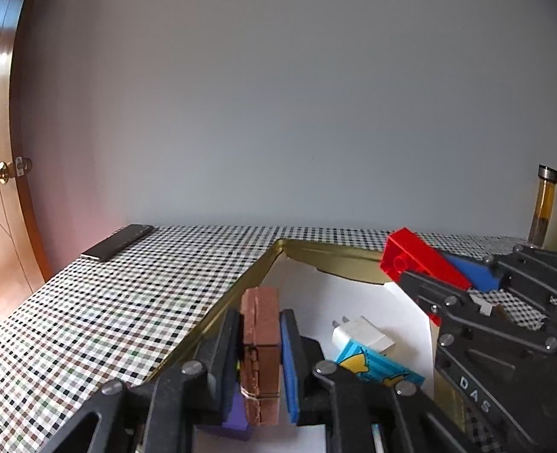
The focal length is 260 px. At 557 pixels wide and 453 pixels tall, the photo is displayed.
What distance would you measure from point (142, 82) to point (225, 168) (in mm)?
279

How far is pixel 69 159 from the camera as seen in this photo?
51.9 cm

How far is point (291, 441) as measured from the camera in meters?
0.128

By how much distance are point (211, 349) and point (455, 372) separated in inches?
3.87

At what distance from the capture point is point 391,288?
0.294 metres

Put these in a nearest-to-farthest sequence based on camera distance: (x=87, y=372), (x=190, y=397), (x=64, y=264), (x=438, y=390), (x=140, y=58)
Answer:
1. (x=190, y=397)
2. (x=438, y=390)
3. (x=87, y=372)
4. (x=140, y=58)
5. (x=64, y=264)

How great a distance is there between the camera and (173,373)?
0.066 meters

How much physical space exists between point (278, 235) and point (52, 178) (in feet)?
2.196

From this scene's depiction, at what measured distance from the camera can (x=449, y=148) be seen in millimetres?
447

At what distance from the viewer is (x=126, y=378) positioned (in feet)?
0.554

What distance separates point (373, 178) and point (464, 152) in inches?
9.01

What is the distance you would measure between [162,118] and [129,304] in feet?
1.289

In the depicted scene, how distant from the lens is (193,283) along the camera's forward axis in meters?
0.321

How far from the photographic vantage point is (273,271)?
12.17 inches

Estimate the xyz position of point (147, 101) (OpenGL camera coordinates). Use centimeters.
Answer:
(-27.4, 27.7, -46.8)

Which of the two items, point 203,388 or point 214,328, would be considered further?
point 214,328

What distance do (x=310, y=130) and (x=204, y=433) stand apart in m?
0.478

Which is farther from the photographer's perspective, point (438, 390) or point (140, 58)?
point (140, 58)

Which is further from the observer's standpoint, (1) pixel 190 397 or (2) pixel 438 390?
(2) pixel 438 390

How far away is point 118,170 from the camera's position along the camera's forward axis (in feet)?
1.717

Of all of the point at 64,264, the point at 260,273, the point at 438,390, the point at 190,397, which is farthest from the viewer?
the point at 64,264

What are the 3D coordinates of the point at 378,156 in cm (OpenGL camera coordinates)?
(19.5, 13.8, -47.3)

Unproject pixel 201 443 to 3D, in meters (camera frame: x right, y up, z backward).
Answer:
(-0.048, -0.140, -0.121)
